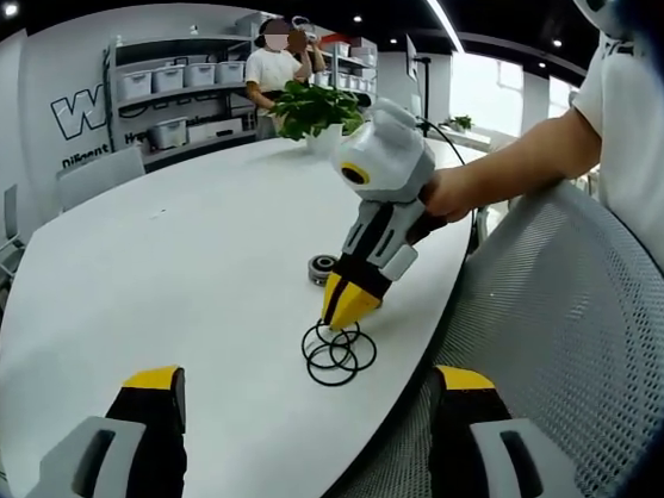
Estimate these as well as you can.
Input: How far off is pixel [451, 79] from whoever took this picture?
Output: 162.1 inches.
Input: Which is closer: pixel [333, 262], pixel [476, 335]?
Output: Pixel [476, 335].
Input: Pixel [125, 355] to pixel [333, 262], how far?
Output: 10.6 inches.
